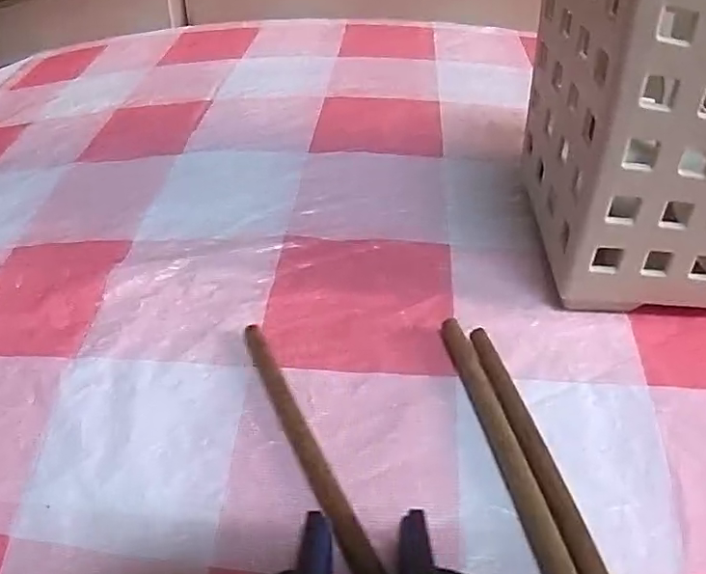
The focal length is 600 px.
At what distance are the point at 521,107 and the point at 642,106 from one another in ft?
0.535

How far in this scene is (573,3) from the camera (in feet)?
0.483

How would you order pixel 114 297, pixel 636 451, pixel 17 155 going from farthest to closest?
pixel 17 155 → pixel 114 297 → pixel 636 451

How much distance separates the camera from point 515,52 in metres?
0.341

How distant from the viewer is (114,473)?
13.8 centimetres

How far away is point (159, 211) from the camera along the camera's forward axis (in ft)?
0.720

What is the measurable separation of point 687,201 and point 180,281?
155 millimetres

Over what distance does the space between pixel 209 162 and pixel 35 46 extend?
279mm

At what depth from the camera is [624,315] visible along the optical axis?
0.575 feet

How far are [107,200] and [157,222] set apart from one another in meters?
0.033

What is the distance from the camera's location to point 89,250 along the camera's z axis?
0.205 m

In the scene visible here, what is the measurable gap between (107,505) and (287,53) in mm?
282

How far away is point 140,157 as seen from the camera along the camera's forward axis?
25.2 cm

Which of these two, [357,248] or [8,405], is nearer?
[8,405]

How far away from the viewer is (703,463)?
0.135 metres

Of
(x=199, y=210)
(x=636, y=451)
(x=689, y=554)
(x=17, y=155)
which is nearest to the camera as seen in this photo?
(x=689, y=554)

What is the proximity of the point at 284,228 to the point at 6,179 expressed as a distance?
154 mm

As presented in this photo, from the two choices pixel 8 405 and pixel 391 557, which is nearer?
pixel 391 557

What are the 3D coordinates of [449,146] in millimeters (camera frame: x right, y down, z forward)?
(41, -61, 250)

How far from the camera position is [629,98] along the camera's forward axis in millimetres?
125

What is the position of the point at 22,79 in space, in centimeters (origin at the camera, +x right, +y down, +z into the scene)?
(-23.1, -15.7, 36.0)

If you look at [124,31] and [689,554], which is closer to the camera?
[689,554]

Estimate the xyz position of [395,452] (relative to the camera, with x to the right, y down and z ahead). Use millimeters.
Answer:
(11, 40, 141)
